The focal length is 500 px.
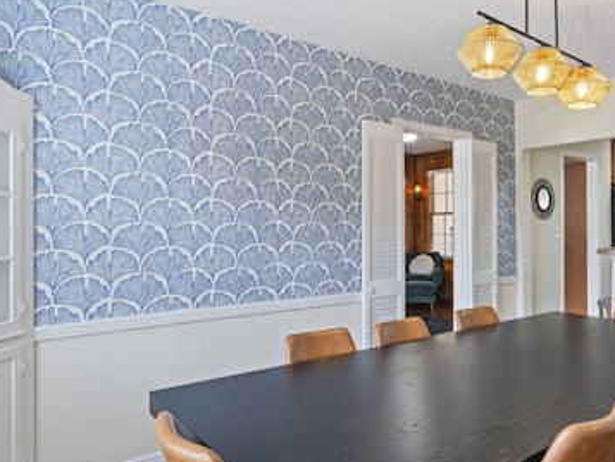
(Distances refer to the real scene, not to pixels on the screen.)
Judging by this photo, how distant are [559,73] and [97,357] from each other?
261cm

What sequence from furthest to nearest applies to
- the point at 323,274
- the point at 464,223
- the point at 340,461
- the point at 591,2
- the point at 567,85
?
the point at 464,223, the point at 323,274, the point at 591,2, the point at 567,85, the point at 340,461

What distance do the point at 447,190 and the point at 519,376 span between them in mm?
6278

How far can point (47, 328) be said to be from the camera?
2.63 meters

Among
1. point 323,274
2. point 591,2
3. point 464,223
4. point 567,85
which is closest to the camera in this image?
point 567,85

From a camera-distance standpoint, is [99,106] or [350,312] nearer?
[99,106]

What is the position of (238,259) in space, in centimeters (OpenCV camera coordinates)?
(-40, 18, 316)

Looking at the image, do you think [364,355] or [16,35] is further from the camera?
[16,35]

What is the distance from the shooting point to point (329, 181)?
3.52 m

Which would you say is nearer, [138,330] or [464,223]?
[138,330]

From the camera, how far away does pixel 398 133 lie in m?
3.83

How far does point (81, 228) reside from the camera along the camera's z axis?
106 inches

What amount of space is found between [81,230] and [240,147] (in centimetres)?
99

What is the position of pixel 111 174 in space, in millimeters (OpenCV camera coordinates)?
(-1001, -291, 2773)

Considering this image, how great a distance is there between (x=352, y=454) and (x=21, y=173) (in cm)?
209

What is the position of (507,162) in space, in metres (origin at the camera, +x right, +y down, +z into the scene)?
(1.94, -0.66, 4.60)

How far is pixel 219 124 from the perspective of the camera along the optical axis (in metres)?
3.09

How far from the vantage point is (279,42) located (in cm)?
331

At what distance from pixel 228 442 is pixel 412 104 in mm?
3246

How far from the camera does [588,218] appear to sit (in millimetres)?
5657

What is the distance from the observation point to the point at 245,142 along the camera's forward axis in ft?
10.4

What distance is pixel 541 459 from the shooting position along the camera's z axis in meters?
1.13

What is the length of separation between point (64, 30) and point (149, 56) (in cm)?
40
